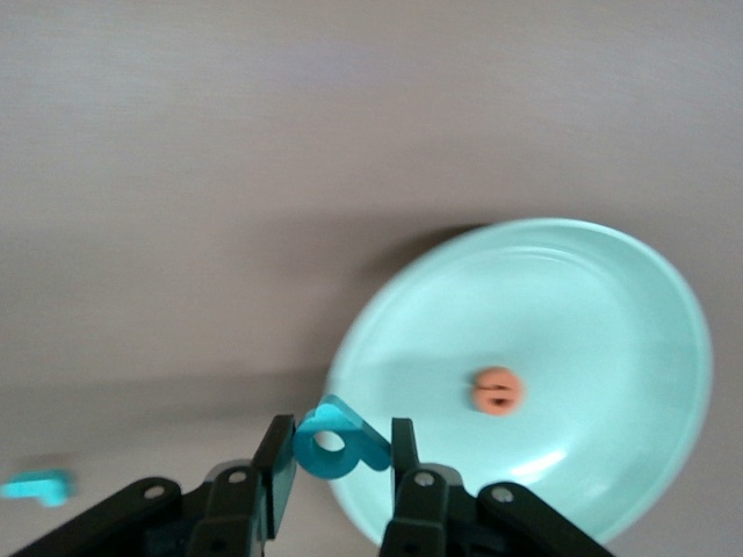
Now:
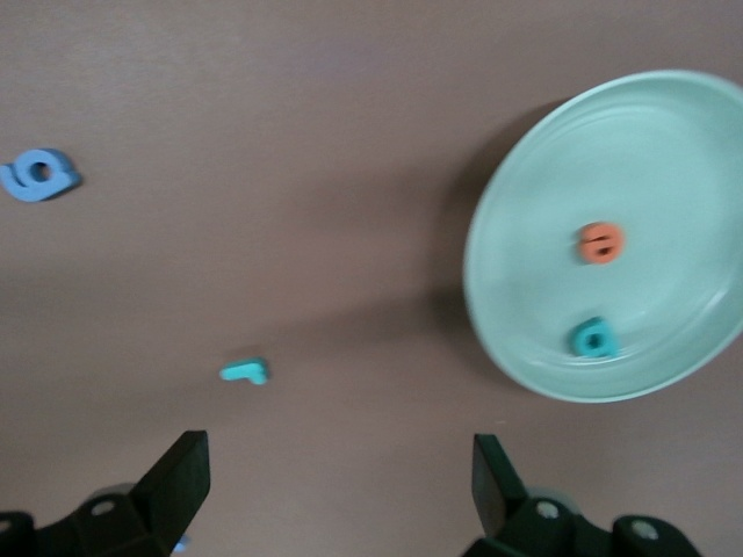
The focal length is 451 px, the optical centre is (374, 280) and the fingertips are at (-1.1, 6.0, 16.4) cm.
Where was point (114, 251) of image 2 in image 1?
out of view
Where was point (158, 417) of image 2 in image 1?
out of view
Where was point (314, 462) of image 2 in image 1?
out of view
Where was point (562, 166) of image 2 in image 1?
[480, 289]
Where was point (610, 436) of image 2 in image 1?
out of view
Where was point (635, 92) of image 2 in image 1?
[569, 237]
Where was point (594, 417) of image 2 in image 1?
out of view
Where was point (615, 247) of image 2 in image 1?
[512, 401]
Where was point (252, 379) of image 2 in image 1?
[42, 498]
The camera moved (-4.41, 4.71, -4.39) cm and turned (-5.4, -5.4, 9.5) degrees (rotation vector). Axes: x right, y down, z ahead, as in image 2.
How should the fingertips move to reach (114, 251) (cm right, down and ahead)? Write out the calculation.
Same point in image 1: out of view, so can't triangulate
Estimated depth ≈ 26.3 cm
Right of the camera = (x − centre x) × depth / focal length = (114 − 374) × 26.3 / 451 = -15.2 cm
Down from the camera = (y − centre y) × depth / focal length = (251 − 280) × 26.3 / 451 = -1.7 cm
From the fingertips = (right, down, depth) − fingertips = (-15.2, -1.7, 26.3) − (-1.1, 6.0, 16.4) = (-14.1, -7.7, 9.9) cm
Between the fingers? no
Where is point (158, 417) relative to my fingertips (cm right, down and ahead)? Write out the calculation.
Same point in image 1: out of view, so can't triangulate
Estimated depth ≈ 30.2 cm
Right of the camera ≈ -14.6 cm
Down from the camera ≈ 9.3 cm
From the fingertips = (right, down, depth) − fingertips = (-14.6, 9.3, 30.2) − (-1.1, 6.0, 16.4) = (-13.5, 3.3, 13.8) cm
Between the fingers? no
